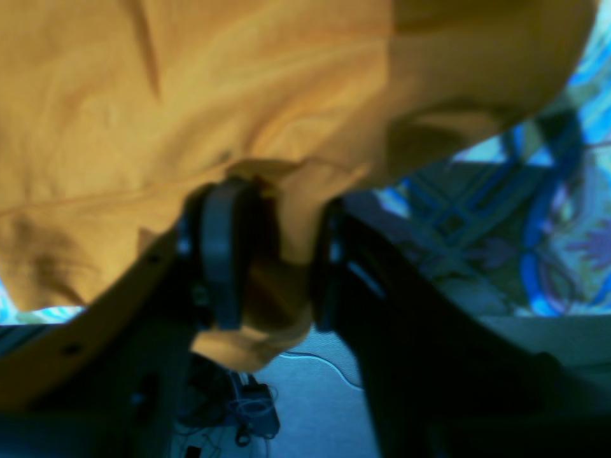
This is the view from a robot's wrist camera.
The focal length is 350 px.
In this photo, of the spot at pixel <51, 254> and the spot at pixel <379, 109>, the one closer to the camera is the spot at pixel <379, 109>.
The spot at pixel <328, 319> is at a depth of 9.6 cm.
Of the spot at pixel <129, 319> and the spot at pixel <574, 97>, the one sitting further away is the spot at pixel <574, 97>.
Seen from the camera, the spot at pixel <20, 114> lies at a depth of 11.0 cm.
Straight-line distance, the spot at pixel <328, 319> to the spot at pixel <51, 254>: 10.5 cm.
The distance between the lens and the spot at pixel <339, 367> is 97.4 cm.
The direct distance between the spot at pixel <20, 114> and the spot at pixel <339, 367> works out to 98.1 cm.
